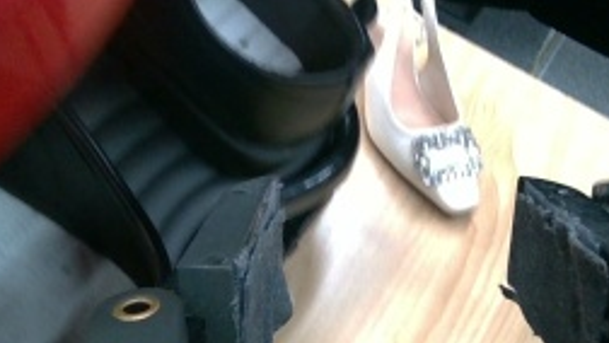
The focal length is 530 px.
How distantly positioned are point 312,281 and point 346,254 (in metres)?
0.03

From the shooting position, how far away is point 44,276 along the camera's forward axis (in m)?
0.34

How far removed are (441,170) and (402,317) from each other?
11.8 centimetres

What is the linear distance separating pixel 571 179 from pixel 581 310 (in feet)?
1.43

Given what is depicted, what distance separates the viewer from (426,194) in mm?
419

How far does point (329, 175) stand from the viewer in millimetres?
308

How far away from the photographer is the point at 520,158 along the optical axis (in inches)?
18.58

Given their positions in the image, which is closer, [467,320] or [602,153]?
[467,320]

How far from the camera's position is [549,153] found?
0.48 metres

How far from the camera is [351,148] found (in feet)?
1.06

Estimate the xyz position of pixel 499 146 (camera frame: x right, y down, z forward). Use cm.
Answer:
(18.1, -2.3, 47.7)

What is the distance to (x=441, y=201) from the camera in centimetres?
40.8

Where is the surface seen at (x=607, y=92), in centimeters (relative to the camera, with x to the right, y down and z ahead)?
(86.6, -22.5, 144.7)

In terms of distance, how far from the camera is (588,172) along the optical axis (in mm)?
472

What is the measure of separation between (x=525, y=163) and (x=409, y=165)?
130 mm

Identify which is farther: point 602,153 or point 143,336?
point 602,153

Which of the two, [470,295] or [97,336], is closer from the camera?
[97,336]

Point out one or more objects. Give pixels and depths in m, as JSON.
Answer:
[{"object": "shoe", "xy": [426, 112], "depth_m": 0.456}]
